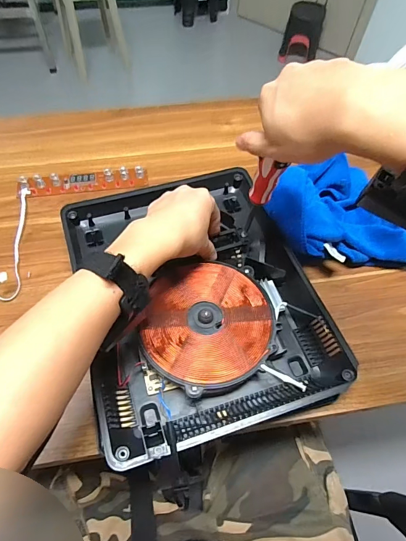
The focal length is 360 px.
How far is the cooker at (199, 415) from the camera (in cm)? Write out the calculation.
Opposite edges: (172, 183), (229, 435)
Real span ≈ 32.5 cm
Span in pixels = sqrt((229 - 172)^2 + (435 - 183)^2) = 258 px
Distance from the camera = focal length * real span / span in pixels = 360 * 32.5 / 258 = 45.3 cm
